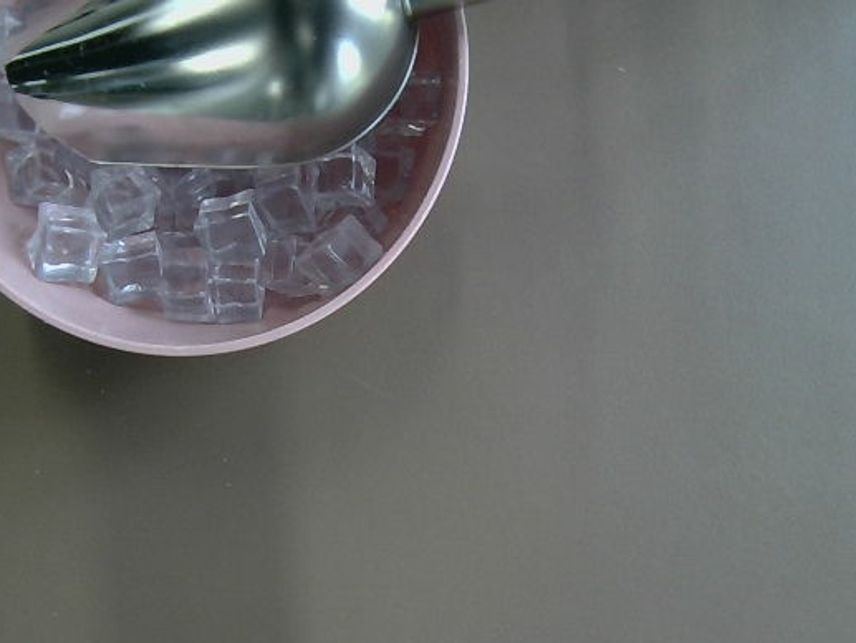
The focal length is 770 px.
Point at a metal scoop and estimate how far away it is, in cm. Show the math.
Position in the image: (136, 82)
Endpoints: (10, 83), (404, 83)
Span in the image = 404 - 10 = 394 px
Physical span ≈ 14.3 cm
Depth = focal length · physical span / span in the image = 770 · 14.3 / 394 = 27.9 cm
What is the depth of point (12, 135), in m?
0.301
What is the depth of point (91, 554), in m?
0.364
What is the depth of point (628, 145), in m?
0.357
